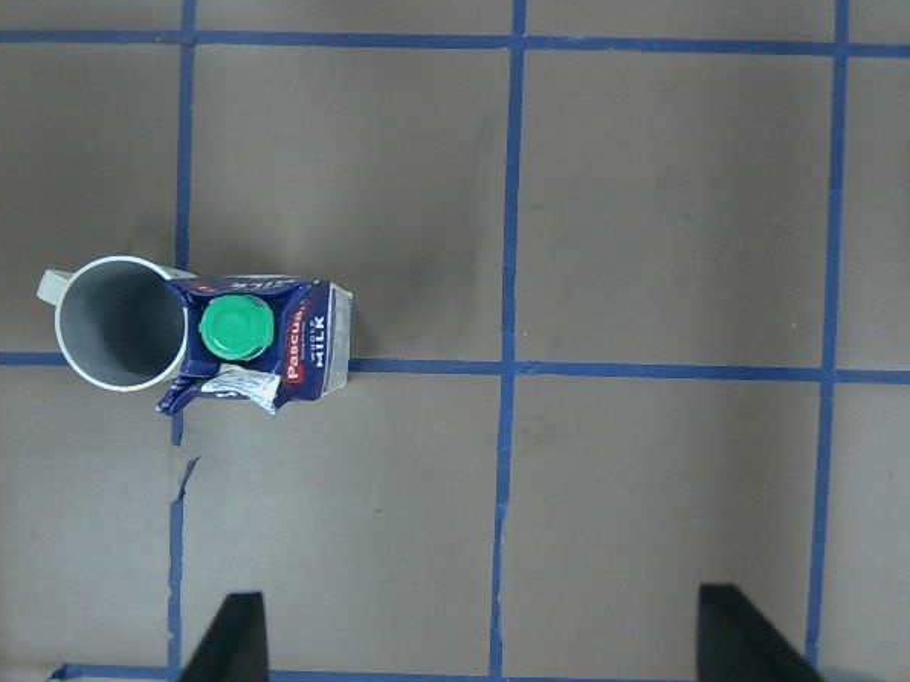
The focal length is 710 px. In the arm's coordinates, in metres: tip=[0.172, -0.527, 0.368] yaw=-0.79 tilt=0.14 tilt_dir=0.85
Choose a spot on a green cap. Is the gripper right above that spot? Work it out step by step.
Green cap: pixel (235, 325)
Spot straight below the gripper: (448, 438)
Error right in the picture ≈ -0.101 m
Error up in the picture ≈ 0.076 m
Picture right, in the arm's axes = (cos(yaw), sin(yaw)) = (cos(-0.79), sin(-0.79)) = (0.704, -0.710)
Picture up, in the arm's axes = (-sin(yaw), cos(yaw)) = (0.710, 0.704)
Move = error right × picture right + error up × picture up = -0.101 × (0.704, -0.710) + 0.076 × (0.710, 0.704) = (-0.017, 0.125) m
Goal = tip + move = (0.172, -0.527) + (-0.017, 0.125) = (0.155, -0.402) m
Distance to move = √((-0.017)² + 0.125²) = 0.126 m
Lined up (within 0.02 m)? 0.126 ≥ 0.02, so no
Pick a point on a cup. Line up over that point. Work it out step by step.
Cup: pixel (121, 324)
Spot straight below the gripper: (448, 438)
Error right in the picture ≈ -0.234 m
Error up in the picture ≈ 0.091 m
Picture right, in the arm's axes = (cos(yaw), sin(yaw)) = (cos(-0.79), sin(-0.79)) = (0.704, -0.710)
Picture up, in the arm's axes = (-sin(yaw), cos(yaw)) = (0.710, 0.704)
Move = error right × picture right + error up × picture up = -0.234 × (0.704, -0.710) + 0.091 × (0.710, 0.704) = (-0.100, 0.230) m
Goal = tip + move = (0.172, -0.527) + (-0.100, 0.230) = (0.072, -0.297) m
Distance to move = √((-0.100)² + 0.230²) = 0.251 m
Lined up before the move (within 0.02 m)? 0.251 ≥ 0.02, so no
